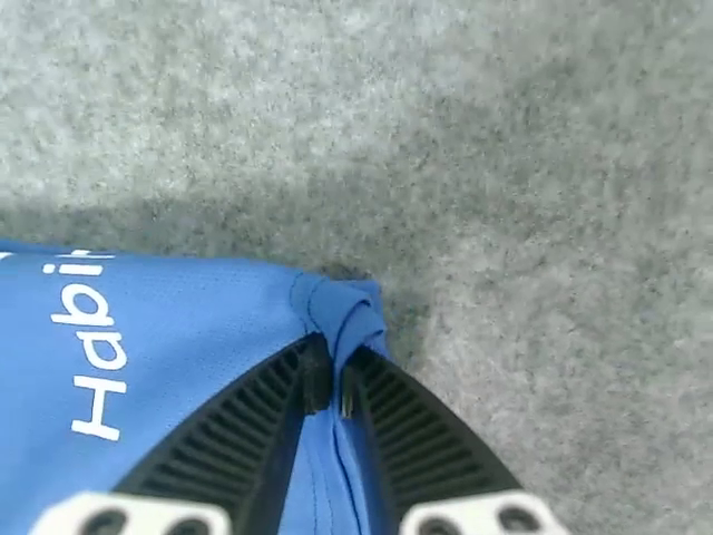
I'd like the distance from the camera to the spot at (689, 378). Round it.
Roughly 17 cm
More than 9 cm between the camera and the spot at (575, 134)? Write 1 for yes and 0 for no.
1
From where this photo was taken, how far away is the spot at (471, 245)? Round it.
Roughly 16 cm
Does the spot at (513, 369) fall at a range of less than 31 cm from the camera? Write 1 for yes and 0 for no.
1
